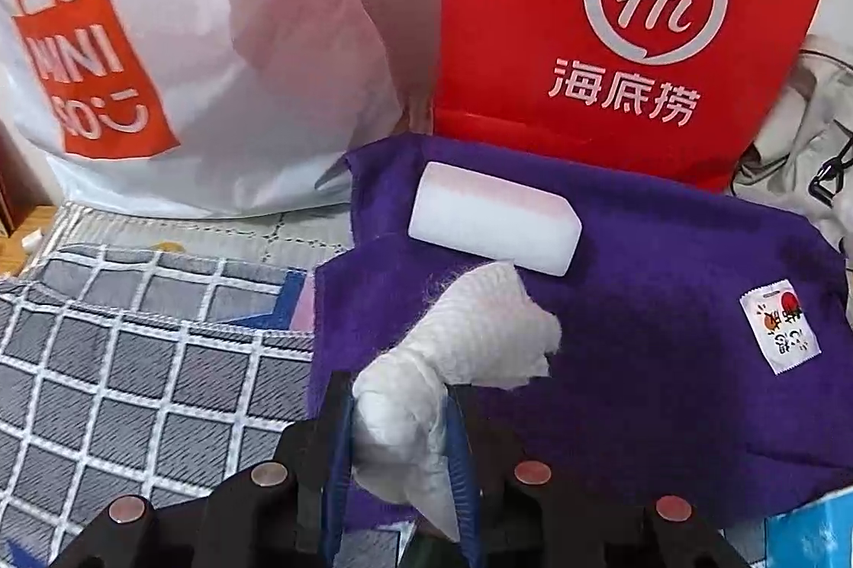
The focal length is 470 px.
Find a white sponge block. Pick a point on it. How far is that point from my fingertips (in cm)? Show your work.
Where the fingertips would meet: pixel (395, 388), depth ≈ 13.1 cm
White sponge block: pixel (494, 230), depth ≈ 21.6 cm
Ahead = object depth − fingertip depth = 21.6 − 13.1 = 8.5 cm
Right of the fingertips ≈ 4.6 cm
Down from the fingertips ≈ -5.1 cm
Straight-line distance = √(ahead² + right² + down²) = √(8.5² + 4.6² + (-5.1)²) = 10.9 cm
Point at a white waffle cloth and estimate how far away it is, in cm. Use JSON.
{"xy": [465, 339], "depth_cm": 12.3}
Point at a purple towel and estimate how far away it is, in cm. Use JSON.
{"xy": [671, 332], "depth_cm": 24.5}
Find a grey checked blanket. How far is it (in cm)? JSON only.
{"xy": [114, 362], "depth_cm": 22.0}
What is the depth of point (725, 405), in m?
0.215
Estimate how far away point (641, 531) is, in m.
0.062
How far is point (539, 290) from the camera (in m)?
0.251
